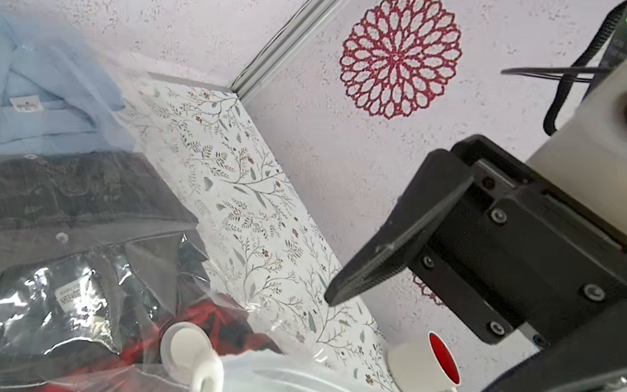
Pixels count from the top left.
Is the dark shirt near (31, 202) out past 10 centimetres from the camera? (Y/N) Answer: Y
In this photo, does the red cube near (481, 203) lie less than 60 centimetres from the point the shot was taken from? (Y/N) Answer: This image doesn't seem to have a red cube in it.
